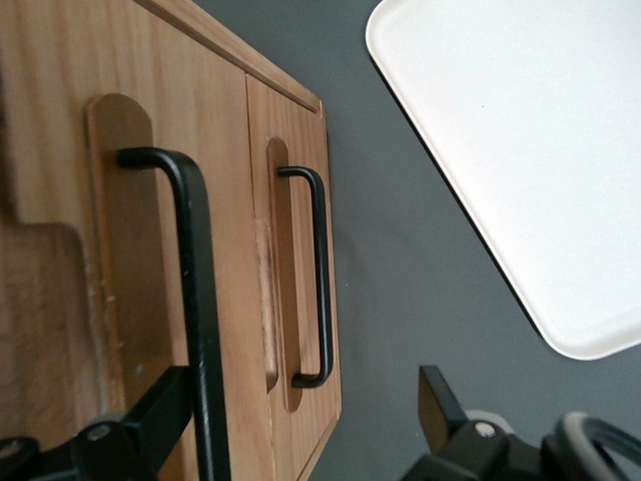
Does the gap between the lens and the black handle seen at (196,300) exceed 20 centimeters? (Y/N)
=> N
